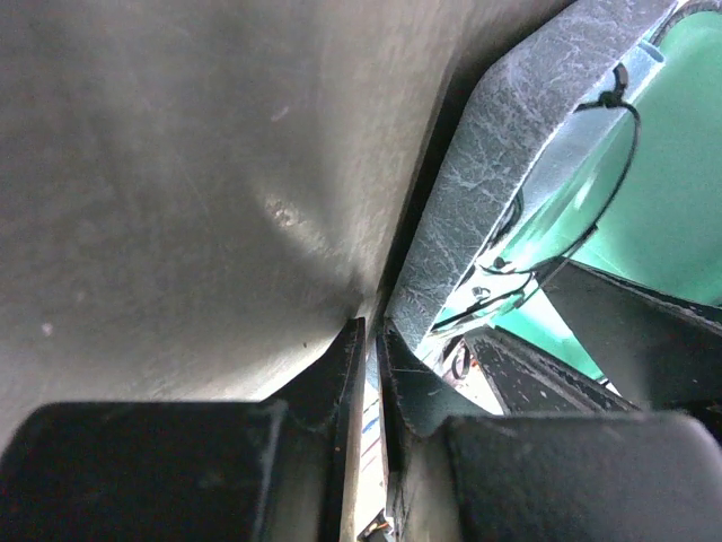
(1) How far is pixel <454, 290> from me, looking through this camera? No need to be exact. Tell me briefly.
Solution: Somewhere near 5 inches.
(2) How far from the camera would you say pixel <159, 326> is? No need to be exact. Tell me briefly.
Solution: Around 3 inches.
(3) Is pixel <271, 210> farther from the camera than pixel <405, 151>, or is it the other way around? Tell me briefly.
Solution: The more distant is pixel <405, 151>.
